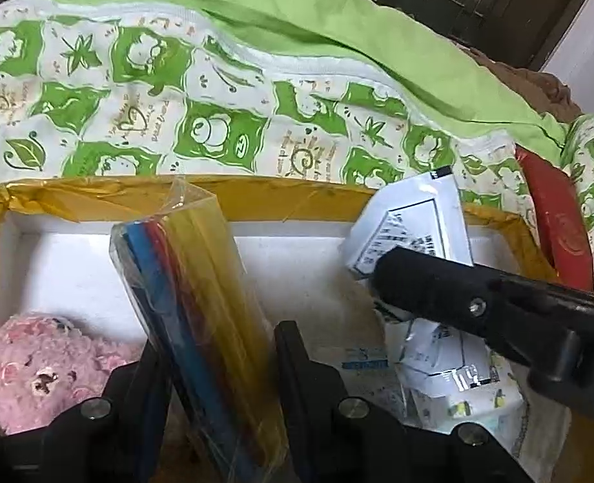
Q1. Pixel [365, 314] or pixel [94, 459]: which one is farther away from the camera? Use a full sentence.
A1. Out of pixel [365, 314] and pixel [94, 459], the one further from the camera is pixel [365, 314].

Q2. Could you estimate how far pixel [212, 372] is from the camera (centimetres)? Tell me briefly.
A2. Pixel [212, 372] is at a depth of 9.4 centimeters.

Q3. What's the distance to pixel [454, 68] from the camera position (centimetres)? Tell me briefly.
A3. Judging by eye, pixel [454, 68] is 32.8 centimeters from the camera.

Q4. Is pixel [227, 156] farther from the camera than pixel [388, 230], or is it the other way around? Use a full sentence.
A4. Comparing pixel [388, 230] and pixel [227, 156], the more distant object is pixel [227, 156].

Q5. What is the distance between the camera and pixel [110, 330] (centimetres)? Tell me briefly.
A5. The camera is separated from pixel [110, 330] by 14.1 centimeters.

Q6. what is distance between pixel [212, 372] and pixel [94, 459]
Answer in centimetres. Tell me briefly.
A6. distance from pixel [212, 372] to pixel [94, 459] is roughly 3.9 centimeters

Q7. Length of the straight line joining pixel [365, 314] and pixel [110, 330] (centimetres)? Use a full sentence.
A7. The real-world distance between pixel [365, 314] and pixel [110, 330] is approximately 11.7 centimeters.

